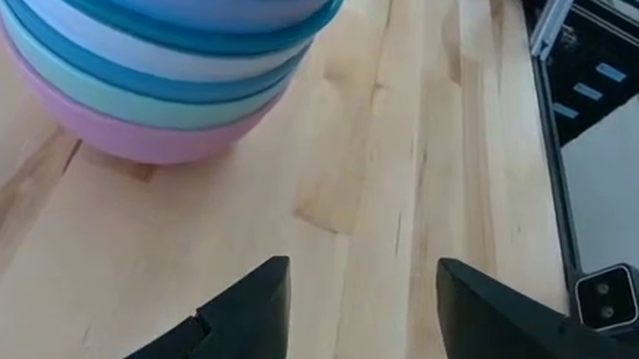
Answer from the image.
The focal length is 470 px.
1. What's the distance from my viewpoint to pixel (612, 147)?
Approximately 207.9 cm.
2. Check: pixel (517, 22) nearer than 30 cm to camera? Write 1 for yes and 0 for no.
0
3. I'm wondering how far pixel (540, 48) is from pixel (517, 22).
approx 4.7 cm
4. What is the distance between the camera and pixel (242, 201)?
Maybe 29.6 cm.
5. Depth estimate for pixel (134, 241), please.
Maybe 25.6 cm.
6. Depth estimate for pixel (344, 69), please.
It's roughly 40.0 cm from the lens.
